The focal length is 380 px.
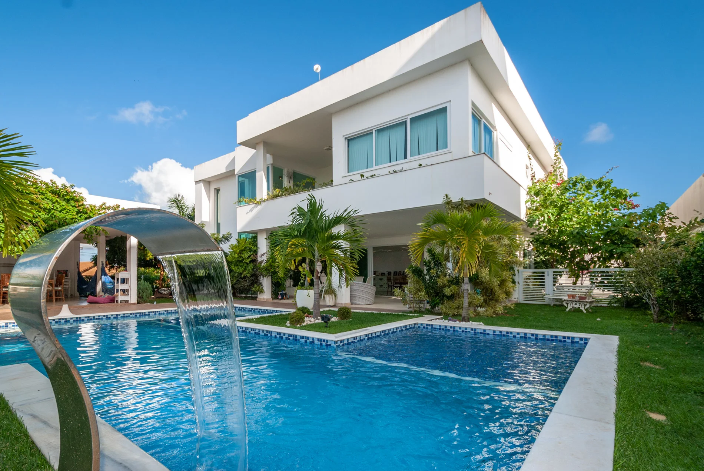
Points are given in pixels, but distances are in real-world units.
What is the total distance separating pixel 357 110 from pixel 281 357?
9.25 m

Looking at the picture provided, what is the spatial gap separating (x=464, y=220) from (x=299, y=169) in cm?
1204

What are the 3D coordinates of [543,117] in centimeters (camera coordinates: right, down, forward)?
(988, -607, 1980)

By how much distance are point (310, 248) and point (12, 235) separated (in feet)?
19.3

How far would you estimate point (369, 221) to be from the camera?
1323 centimetres

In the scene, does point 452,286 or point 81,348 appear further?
point 452,286

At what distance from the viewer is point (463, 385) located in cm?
512

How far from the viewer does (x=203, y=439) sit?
3469mm

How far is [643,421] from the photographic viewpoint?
10.6ft

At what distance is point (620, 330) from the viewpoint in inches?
317

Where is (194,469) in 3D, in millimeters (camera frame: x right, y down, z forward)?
(-1261, 1871, 3066)

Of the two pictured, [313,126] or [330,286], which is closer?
[330,286]

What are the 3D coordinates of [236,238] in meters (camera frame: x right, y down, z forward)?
(-6.16, 0.17, 20.39)

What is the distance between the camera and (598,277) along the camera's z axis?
42.4ft

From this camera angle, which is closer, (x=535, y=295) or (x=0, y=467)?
(x=0, y=467)

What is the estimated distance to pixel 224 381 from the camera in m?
3.60

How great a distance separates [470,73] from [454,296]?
6.25 metres

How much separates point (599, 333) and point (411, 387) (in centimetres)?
492

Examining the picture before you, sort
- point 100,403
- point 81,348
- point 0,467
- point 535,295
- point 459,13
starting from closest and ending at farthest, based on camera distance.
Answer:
point 0,467
point 100,403
point 81,348
point 459,13
point 535,295

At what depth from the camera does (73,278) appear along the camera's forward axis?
1931cm

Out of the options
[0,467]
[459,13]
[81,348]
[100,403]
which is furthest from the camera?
[459,13]

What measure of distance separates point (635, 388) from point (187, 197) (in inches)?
1122

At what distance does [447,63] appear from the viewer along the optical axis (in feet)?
35.8
